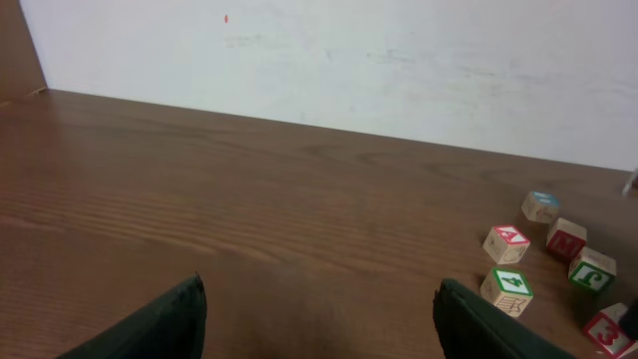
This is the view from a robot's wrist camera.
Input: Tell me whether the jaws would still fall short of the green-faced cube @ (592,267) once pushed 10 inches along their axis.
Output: Nope
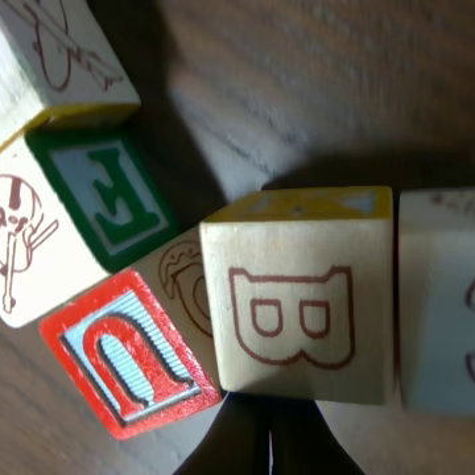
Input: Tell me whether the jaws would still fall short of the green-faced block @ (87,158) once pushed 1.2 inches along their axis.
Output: Nope
